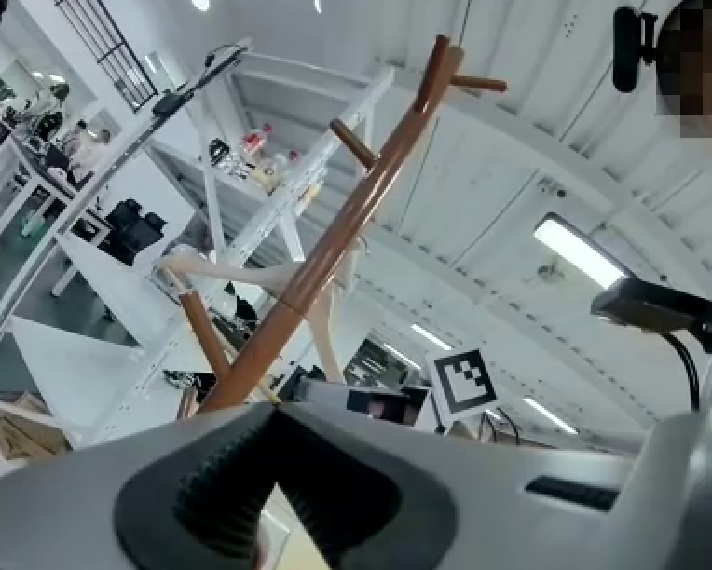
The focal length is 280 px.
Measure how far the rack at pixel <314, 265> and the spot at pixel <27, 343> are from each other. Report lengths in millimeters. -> About 973 millimeters.
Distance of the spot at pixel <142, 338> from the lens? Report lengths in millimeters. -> It's about 465 millimeters away.
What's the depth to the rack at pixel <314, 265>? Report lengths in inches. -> It's about 10.6 inches away.
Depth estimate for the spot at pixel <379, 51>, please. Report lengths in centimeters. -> It's roughly 147.0 centimeters from the lens.
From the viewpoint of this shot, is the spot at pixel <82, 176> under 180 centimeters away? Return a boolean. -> False
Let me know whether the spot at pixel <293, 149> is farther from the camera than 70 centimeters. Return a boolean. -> True
